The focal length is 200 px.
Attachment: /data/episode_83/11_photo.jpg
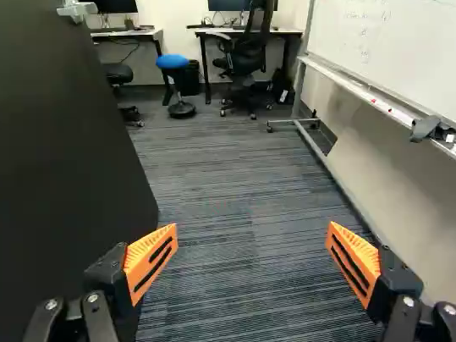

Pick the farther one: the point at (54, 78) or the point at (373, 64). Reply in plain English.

Given the point at (54, 78) and the point at (373, 64), the farther one from the lens is the point at (373, 64).

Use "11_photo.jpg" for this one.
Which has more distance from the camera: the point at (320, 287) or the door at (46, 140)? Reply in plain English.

Looking at the door at (46, 140) and the point at (320, 287), the one further back is the point at (320, 287).

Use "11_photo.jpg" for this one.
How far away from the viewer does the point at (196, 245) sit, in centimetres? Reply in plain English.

From where the picture was taken, the point at (196, 245) is about 110 centimeters away.

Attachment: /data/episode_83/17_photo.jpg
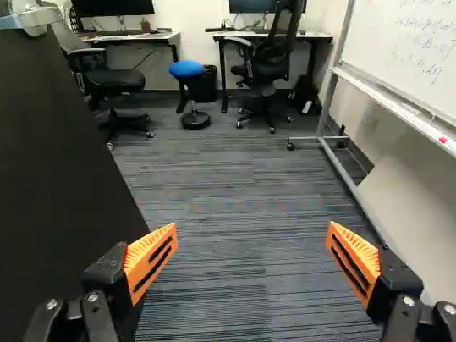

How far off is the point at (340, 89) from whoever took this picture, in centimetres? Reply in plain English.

The photo places the point at (340, 89) at a depth of 194 centimeters.

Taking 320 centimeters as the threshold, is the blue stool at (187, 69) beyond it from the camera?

No.

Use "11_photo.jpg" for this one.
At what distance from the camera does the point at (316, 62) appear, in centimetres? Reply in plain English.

Looking through the camera, the point at (316, 62) is about 149 centimeters away.

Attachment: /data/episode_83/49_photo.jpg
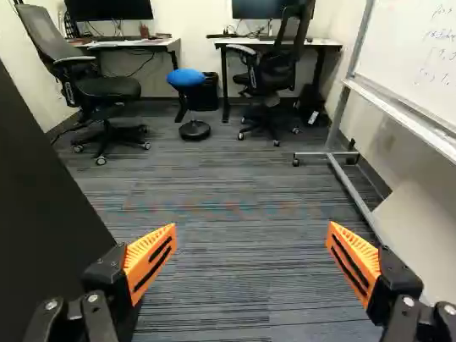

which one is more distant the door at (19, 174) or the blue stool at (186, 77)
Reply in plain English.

Between the door at (19, 174) and the blue stool at (186, 77), the object deeper in the scene is the blue stool.

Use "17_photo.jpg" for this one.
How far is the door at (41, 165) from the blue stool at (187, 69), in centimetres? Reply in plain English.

The door at (41, 165) and the blue stool at (187, 69) sit about 166 centimeters from each other.

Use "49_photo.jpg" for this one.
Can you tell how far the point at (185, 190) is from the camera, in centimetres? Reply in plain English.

The photo places the point at (185, 190) at a depth of 149 centimeters.

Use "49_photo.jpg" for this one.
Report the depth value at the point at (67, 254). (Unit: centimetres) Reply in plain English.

Looking through the camera, the point at (67, 254) is about 51 centimeters away.

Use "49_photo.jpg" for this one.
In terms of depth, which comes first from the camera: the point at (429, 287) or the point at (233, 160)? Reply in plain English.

Of the point at (429, 287) and the point at (233, 160), the lower depth value goes to the point at (429, 287).

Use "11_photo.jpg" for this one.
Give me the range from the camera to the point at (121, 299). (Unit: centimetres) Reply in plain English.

The camera is separated from the point at (121, 299) by 12 centimeters.

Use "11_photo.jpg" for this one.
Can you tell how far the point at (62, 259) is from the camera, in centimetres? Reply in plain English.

From the lens, the point at (62, 259) is about 47 centimeters away.

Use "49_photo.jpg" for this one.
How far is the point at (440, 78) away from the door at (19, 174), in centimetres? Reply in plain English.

A straight line from the point at (440, 78) to the door at (19, 174) would be 122 centimeters long.

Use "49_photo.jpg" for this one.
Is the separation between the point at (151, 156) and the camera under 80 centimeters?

No.

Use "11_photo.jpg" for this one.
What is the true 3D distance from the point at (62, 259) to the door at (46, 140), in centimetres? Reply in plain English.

In the real scene, the point at (62, 259) and the door at (46, 140) are separated by 26 centimeters, point to point.

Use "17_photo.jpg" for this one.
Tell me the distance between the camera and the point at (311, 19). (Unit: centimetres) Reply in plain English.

The z-distance from the camera to the point at (311, 19) is 239 centimeters.

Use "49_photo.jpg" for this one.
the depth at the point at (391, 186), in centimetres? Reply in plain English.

Measured from the camera, the point at (391, 186) is 124 centimeters away.

